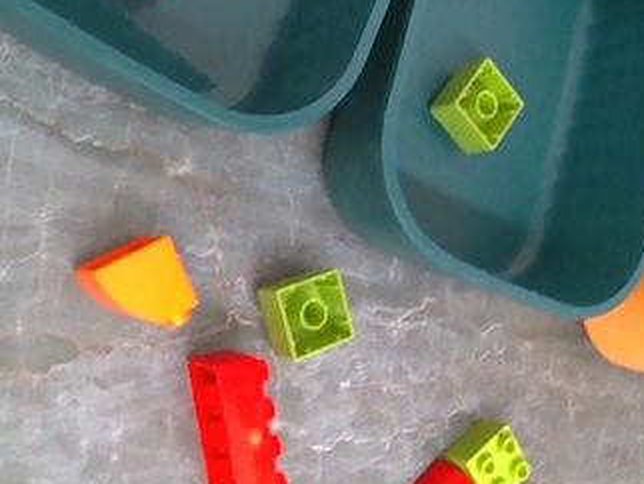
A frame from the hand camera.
What is the distance between the camera and the point at 489,33? Roughly is fine. -> 41 centimeters
When you look at this picture and think about how far things are from the camera, which would you say is nearer, the point at 637,249 or the point at 173,7? -> the point at 173,7
what depth is the point at 117,349 at
Roughly is fine. -> 31 centimeters
Judging from the image, how far is the point at 569,343 from the point at 39,19? Roughly is fine. -> 33 centimeters
What's the camera's distance to the point at 39,19? Roughly is fine. -> 23 centimeters
Compute the depth of the point at 571,229 in camera coordinates. Roughly is fine. -> 42 centimeters
Tell me how far into the scene the point at 569,343 sits, measured from the camera. Roughly is fine. -> 45 centimeters
